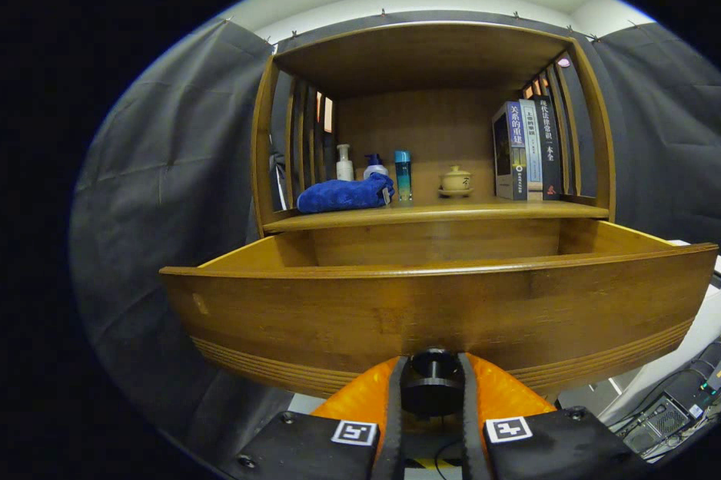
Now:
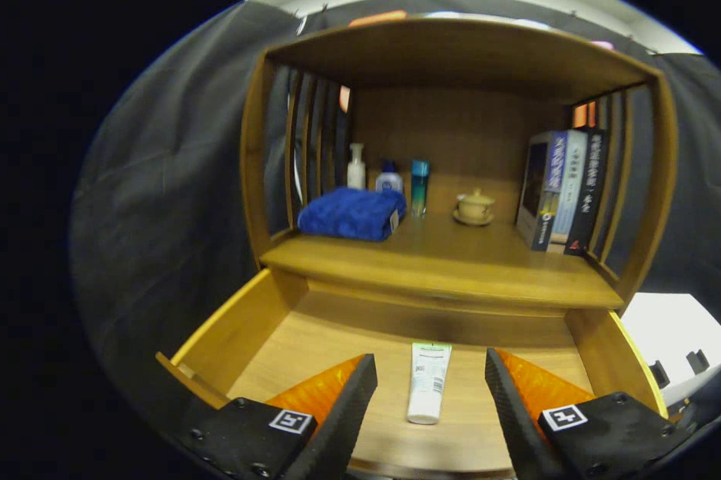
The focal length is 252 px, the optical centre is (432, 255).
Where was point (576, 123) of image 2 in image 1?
[526, 97]
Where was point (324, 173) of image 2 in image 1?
[317, 169]
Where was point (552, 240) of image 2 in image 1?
[529, 188]
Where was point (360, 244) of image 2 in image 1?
[359, 210]
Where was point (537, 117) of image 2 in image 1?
[494, 102]
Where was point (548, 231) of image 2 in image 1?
[524, 181]
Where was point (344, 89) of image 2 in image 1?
[328, 100]
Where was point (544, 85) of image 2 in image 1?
[496, 77]
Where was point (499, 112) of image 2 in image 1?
[462, 105]
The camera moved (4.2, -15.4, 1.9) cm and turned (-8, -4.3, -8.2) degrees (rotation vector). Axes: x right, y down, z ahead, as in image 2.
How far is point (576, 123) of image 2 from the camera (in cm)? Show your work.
In image 1: (526, 97)
Lens distortion: too large to triangulate
Depth by eye ~ 42.0 cm
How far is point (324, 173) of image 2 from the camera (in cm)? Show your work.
In image 1: (317, 169)
Lens distortion: too large to triangulate
Depth by eye ~ 53.5 cm
